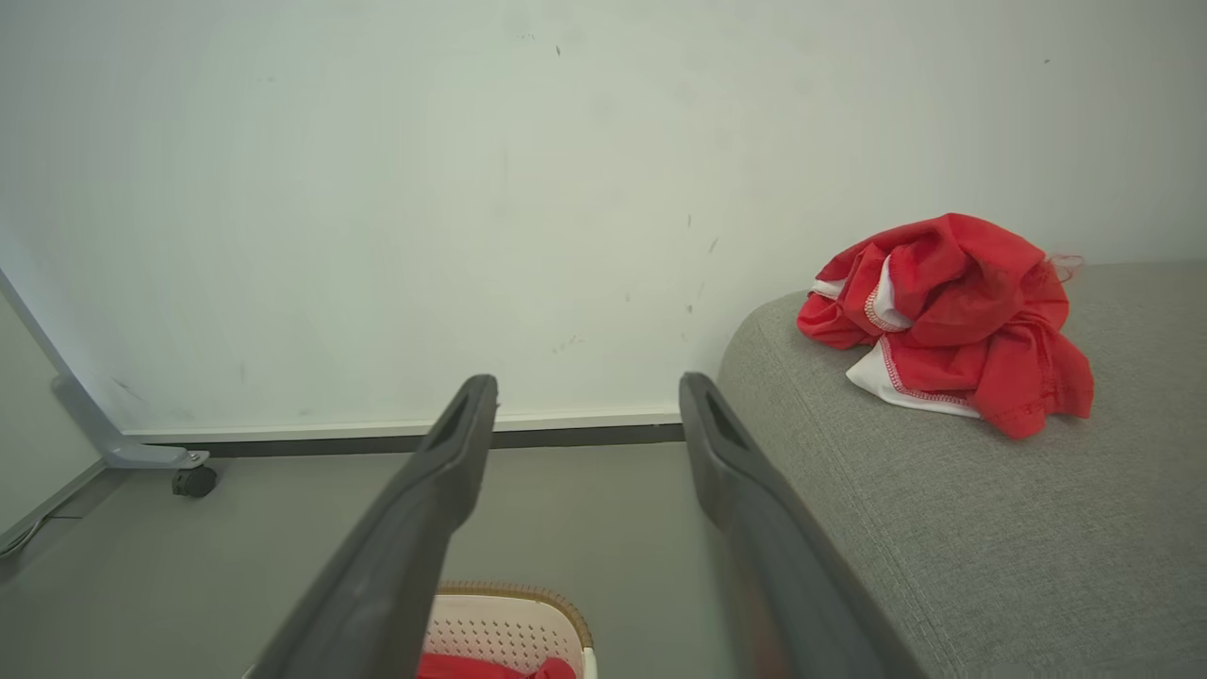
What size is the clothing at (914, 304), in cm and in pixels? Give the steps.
True size: about 20.4 cm
Endpoints: (816, 276), (1081, 353)
Size in pixels = sqrt((1081 - 816)^2 + (353 - 276)^2) = 276 px
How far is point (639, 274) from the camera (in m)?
0.66
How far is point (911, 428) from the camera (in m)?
0.31
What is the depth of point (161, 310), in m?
0.72
